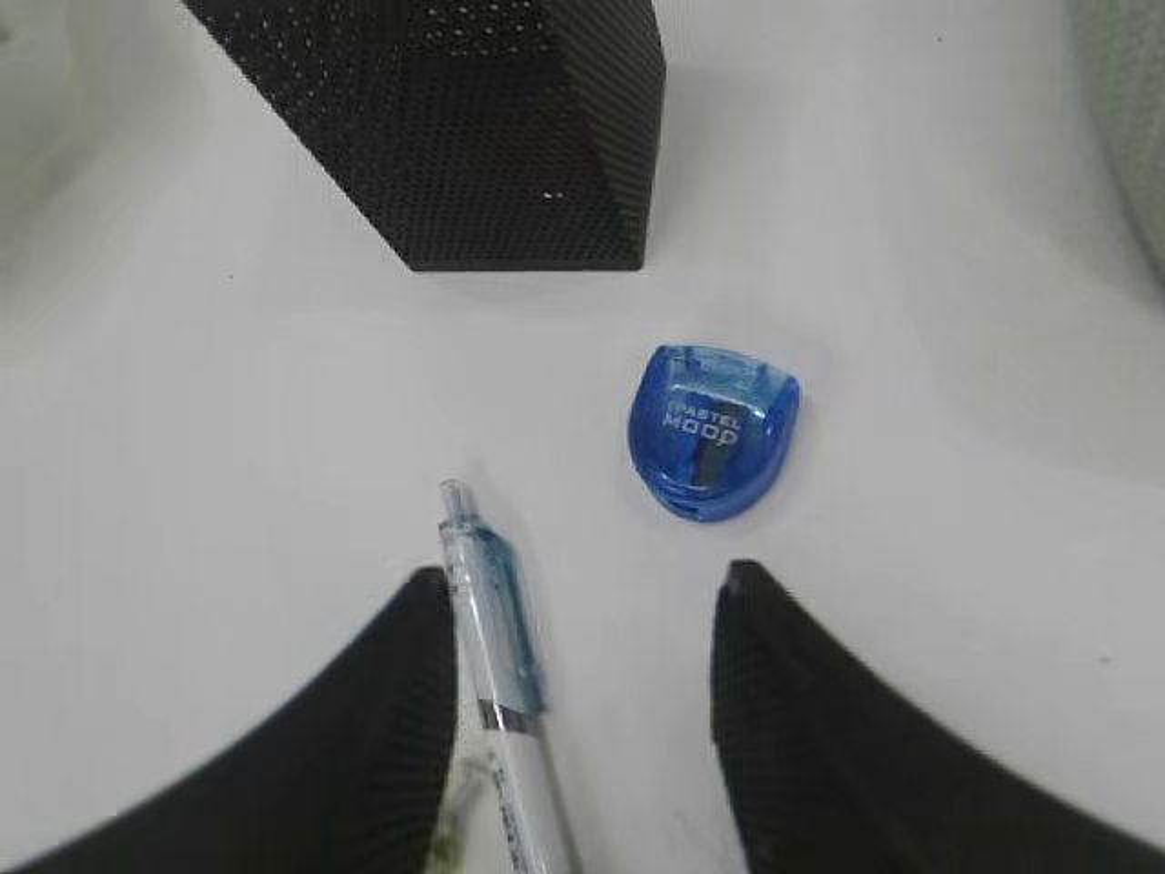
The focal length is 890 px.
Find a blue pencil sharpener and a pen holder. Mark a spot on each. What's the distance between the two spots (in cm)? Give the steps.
Blue pencil sharpener: at (714, 432), depth: about 20.8 cm
Pen holder: at (476, 110), depth: about 19.3 cm
Difference across the image: about 8.8 cm
Depth difference = 20.8 - 19.3 = 1.5 cm
Total distance = sqrt(difference across the image^2 + depth difference^2) = sqrt(8.8^2 + 1.5^2) = 8.9 cm
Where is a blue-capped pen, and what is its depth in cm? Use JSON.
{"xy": [496, 621], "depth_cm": 21.3}
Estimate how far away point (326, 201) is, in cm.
28.6
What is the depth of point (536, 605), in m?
0.220
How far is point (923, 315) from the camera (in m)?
0.222
